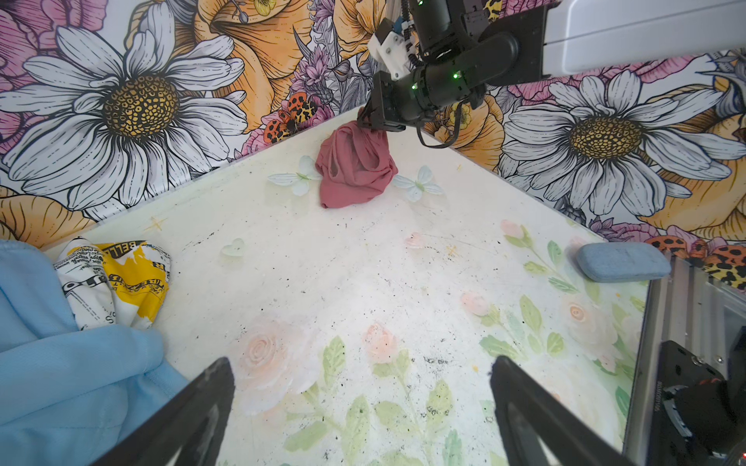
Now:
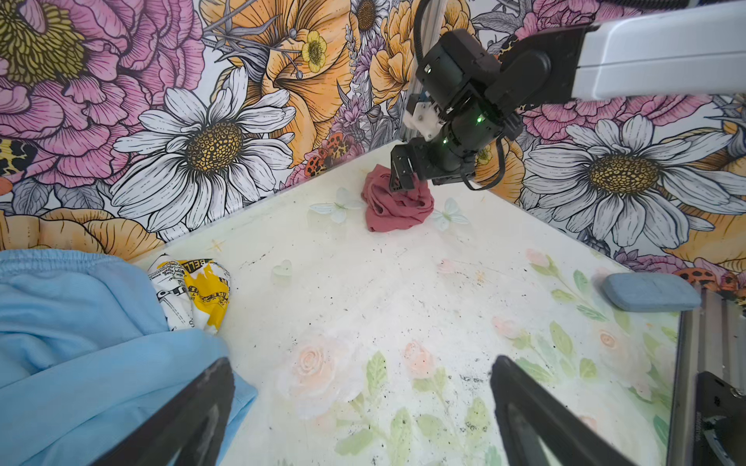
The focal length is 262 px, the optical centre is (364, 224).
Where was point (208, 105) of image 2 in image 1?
[123, 52]
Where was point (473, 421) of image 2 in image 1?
[434, 405]
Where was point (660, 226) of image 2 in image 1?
[637, 193]
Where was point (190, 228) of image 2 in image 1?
[127, 205]
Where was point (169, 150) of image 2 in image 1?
[79, 111]
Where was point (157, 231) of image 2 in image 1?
[83, 209]
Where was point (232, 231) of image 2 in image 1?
[176, 207]
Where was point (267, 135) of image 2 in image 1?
[210, 94]
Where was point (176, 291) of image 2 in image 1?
[91, 282]
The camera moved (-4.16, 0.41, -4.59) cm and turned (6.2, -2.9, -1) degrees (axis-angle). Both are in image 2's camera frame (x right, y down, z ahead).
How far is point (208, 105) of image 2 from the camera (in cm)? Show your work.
Match in image 1: (123, 52)
Lens distortion: small, but non-square pixels can throw off triangulation
Depth ≈ 43.0 cm
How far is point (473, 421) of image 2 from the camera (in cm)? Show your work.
Match in image 1: (434, 405)
Lens distortion: small, but non-square pixels can throw off triangulation
Depth ≈ 33.0 cm
